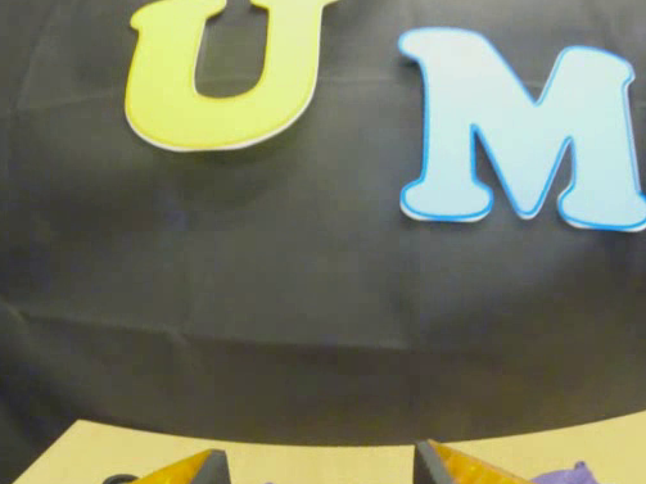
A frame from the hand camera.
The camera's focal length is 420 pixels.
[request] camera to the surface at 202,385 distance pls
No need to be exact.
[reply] around 58 cm
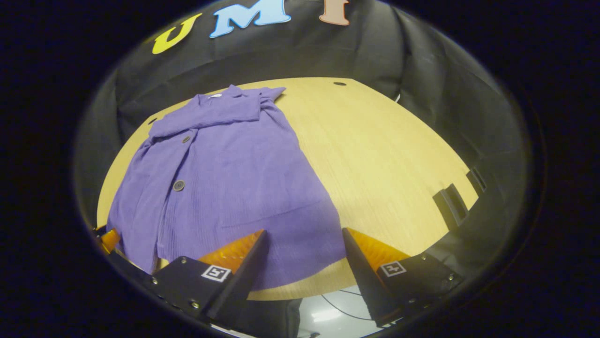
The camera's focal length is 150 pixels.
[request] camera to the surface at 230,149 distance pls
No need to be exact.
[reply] around 21 cm
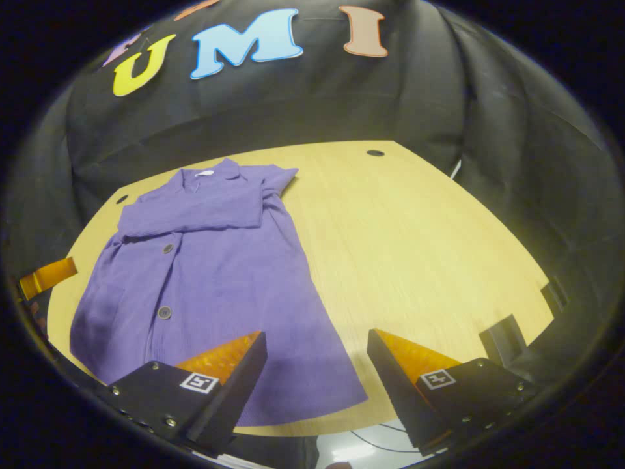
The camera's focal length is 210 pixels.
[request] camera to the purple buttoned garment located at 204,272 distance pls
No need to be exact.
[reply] around 24 cm
